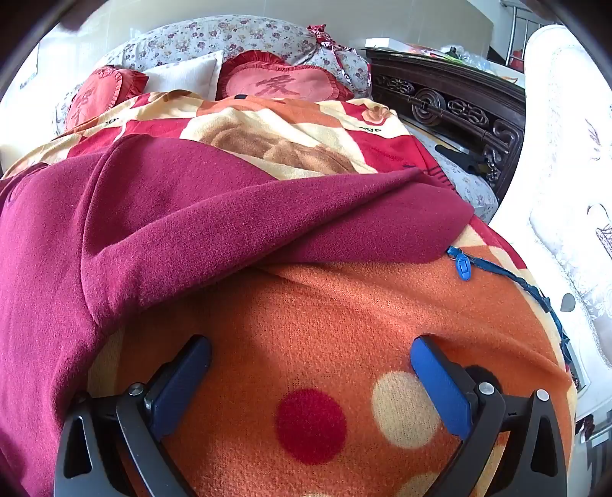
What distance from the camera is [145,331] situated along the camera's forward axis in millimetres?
93

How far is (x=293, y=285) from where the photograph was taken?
118 millimetres

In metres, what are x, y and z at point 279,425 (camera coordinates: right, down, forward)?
(-0.011, 0.063, 0.081)

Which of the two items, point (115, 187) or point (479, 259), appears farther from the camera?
point (479, 259)

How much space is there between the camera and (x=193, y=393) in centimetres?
8.0

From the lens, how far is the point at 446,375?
72 mm

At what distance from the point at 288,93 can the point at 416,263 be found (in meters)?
0.64

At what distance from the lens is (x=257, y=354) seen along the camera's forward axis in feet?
0.33

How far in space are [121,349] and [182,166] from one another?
4.67 inches

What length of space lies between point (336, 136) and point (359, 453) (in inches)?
13.93

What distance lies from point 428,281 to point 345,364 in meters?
0.07

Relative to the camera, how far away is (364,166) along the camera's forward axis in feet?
0.89

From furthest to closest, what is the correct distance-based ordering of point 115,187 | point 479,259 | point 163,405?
point 479,259
point 115,187
point 163,405

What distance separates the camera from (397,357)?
100 millimetres

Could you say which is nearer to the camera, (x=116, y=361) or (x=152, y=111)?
(x=116, y=361)

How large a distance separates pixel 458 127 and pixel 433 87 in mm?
195

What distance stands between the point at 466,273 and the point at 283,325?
117 mm

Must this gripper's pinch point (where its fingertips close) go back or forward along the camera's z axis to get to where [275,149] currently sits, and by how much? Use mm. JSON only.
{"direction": "forward", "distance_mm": 114}

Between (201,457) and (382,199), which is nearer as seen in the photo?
(201,457)

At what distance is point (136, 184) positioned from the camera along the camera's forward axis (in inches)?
4.67

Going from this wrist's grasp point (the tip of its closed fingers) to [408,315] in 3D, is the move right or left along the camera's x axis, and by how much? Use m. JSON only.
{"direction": "right", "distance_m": 0.048}

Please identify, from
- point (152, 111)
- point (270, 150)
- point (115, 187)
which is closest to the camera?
point (115, 187)

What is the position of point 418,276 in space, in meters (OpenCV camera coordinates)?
(0.066, 0.004, 0.129)

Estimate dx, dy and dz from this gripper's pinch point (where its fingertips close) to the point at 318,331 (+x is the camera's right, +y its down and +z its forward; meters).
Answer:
(0.004, -0.009, -0.024)

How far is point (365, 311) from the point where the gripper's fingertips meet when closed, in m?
0.04

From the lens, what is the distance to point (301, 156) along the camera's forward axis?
0.24m

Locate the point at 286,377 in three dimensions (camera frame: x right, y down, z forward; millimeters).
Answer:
(-9, 46, 94)
